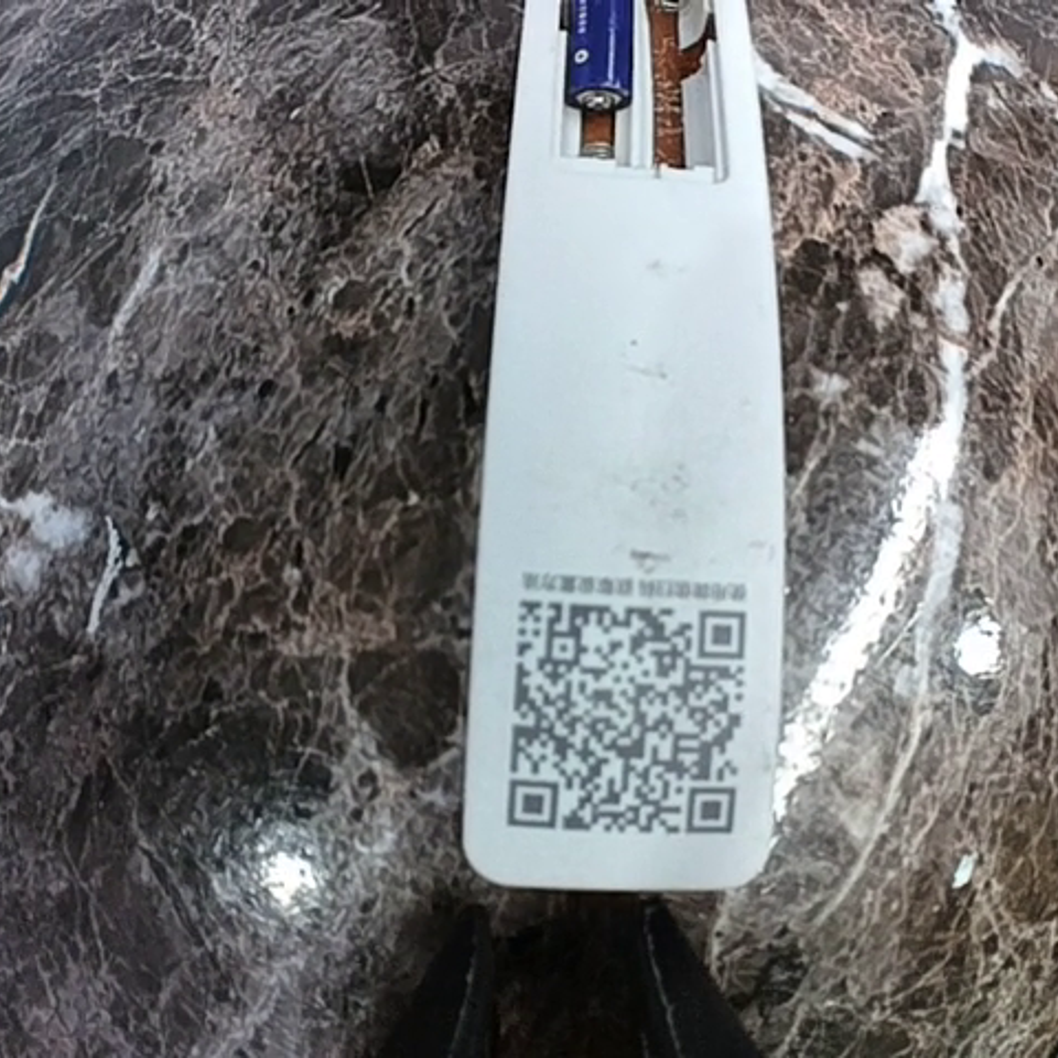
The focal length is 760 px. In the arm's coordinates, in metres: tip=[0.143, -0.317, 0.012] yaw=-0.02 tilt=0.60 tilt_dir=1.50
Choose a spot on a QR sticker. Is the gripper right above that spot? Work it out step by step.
QR sticker: pixel (627, 695)
Where the gripper would land: (565, 925)
Error right in the picture ~ 0.006 m
Error up in the picture ~ 0.033 m
Picture right, in the arm's axes = (cos(yaw), sin(yaw)) = (cos(-0.02), sin(-0.02)) = (1.000, -0.020)
Picture up, in the arm's axes = (-sin(yaw), cos(yaw)) = (0.020, 1.000)
Move = error right * picture right + error up * picture up = 0.006 * (1.000, -0.020) + 0.033 * (0.020, 1.000) = (0.007, 0.033) m
Goal = tip + move = (0.143, -0.317) + (0.007, 0.033) = (0.150, -0.284) m
Length of the move = sqrt(0.007**2 + 0.033**2) = 0.034 m
Lined up (within 0.02 m)? 0.034 >= 0.02, so no
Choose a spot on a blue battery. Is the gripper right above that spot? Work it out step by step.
Blue battery: pixel (594, 71)
Where the gripper would land: (565, 925)
Error right in the picture ~ 0.006 m
Error up in the picture ~ 0.118 m
Picture right, in the arm's axes = (cos(yaw), sin(yaw)) = (cos(-0.02), sin(-0.02)) = (1.000, -0.020)
Picture up, in the arm's axes = (-sin(yaw), cos(yaw)) = (0.020, 1.000)
Move = error right * picture right + error up * picture up = 0.006 * (1.000, -0.020) + 0.118 * (0.020, 1.000) = (0.008, 0.118) m
Goal = tip + move = (0.143, -0.317) + (0.008, 0.118) = (0.151, -0.199) m
Length of the move = sqrt(0.008**2 + 0.118**2) = 0.118 m
Lined up (within 0.02 m)? 0.118 >= 0.02, so no
